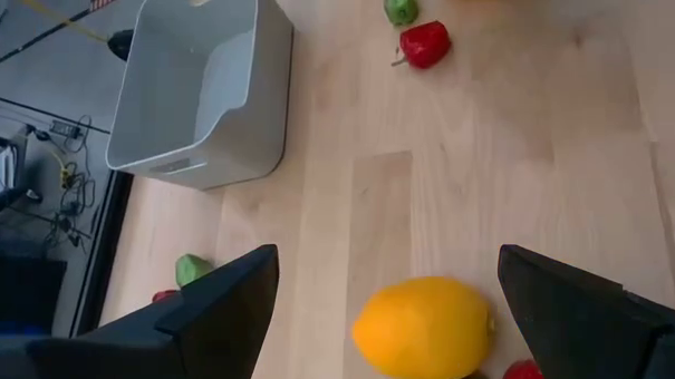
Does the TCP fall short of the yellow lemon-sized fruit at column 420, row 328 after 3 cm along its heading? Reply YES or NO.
YES
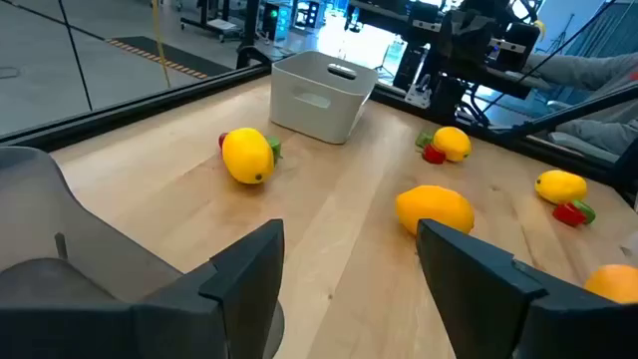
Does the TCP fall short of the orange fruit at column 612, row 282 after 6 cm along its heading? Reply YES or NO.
YES
